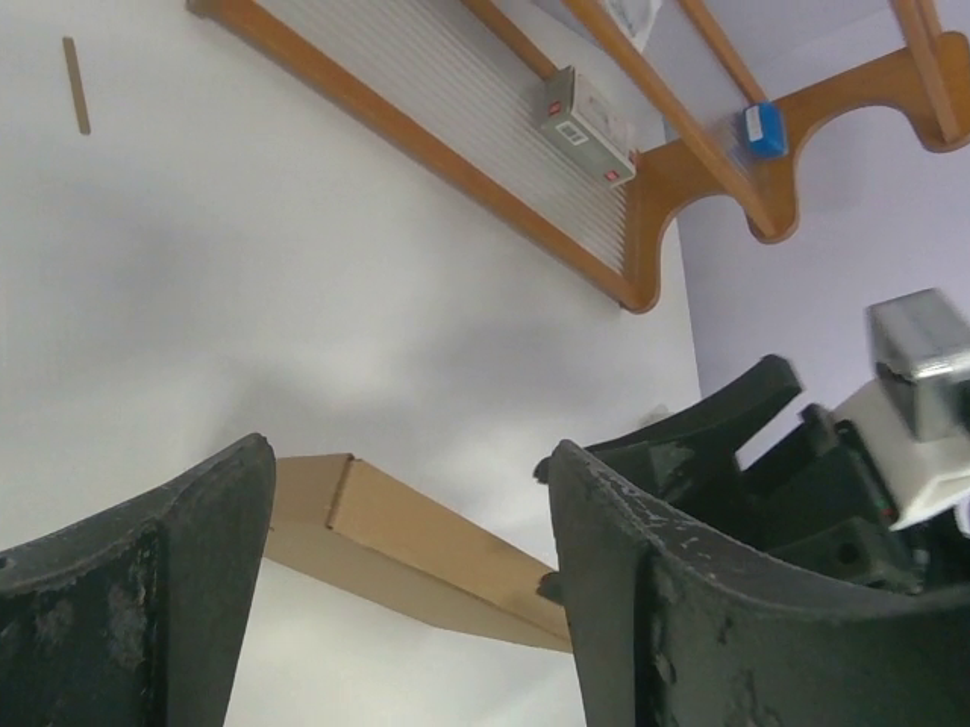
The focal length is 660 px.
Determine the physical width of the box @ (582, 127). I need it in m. Maybe 0.062 m.
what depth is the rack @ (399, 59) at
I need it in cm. About 48.9 cm from the camera.
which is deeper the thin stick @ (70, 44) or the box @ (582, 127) Probably the box.
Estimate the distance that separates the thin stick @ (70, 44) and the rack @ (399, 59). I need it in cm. Estimated: 23.5 cm.
